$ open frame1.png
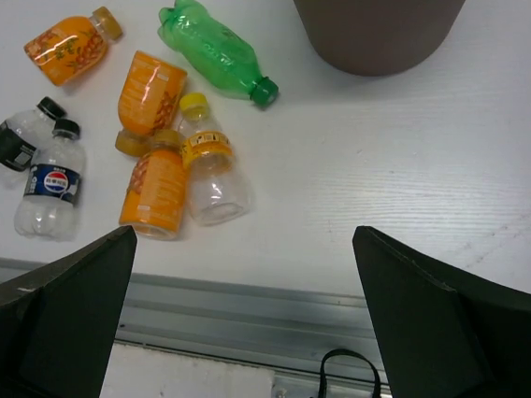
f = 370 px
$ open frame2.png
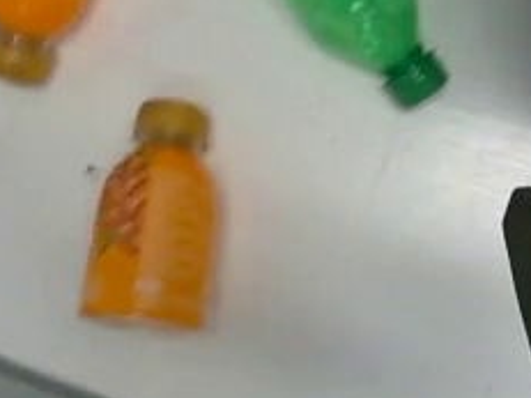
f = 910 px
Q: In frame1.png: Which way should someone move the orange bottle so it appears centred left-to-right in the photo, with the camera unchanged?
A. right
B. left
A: A. right
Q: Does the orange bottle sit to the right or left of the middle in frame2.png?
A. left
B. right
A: A. left
